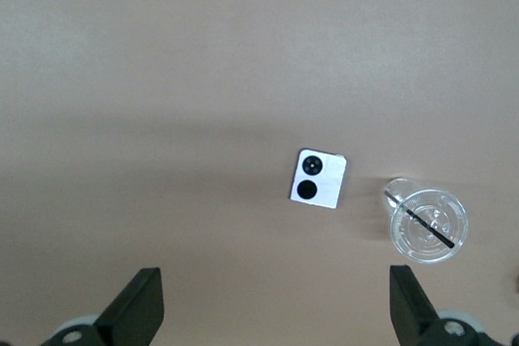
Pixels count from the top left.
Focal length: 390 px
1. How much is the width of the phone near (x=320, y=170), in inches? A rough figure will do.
3
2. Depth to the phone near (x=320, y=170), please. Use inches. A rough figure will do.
24
